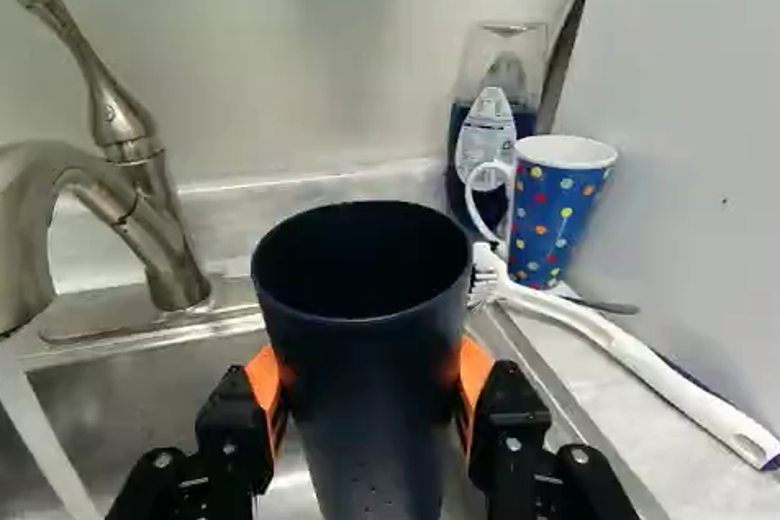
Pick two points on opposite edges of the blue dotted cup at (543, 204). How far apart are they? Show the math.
True size ≈ 12.1 cm
Edge pixels: (471, 172), (584, 223)
Size in pixels = sqrt((584 - 471)^2 + (223 - 172)^2) = 124 px
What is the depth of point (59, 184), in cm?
18.5
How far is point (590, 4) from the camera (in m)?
0.364
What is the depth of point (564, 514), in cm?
11.3
